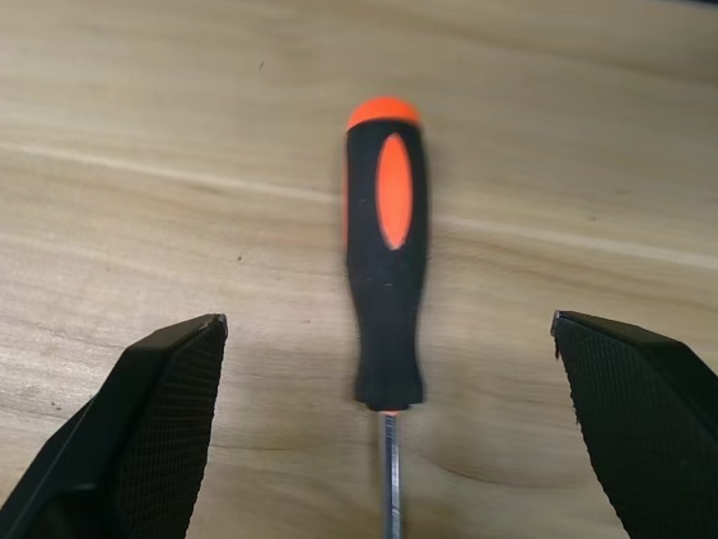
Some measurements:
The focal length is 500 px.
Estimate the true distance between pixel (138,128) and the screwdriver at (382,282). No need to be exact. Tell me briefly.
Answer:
~4 inches
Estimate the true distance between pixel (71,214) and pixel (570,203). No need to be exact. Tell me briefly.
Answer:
Close to 7 inches.
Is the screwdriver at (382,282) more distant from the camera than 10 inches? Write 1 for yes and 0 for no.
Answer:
0
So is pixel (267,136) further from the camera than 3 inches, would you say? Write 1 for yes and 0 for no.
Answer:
1
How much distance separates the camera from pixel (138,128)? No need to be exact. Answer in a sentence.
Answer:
Its depth is about 7 inches.
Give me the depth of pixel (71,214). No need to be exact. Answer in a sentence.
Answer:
The camera is 6 inches from pixel (71,214).
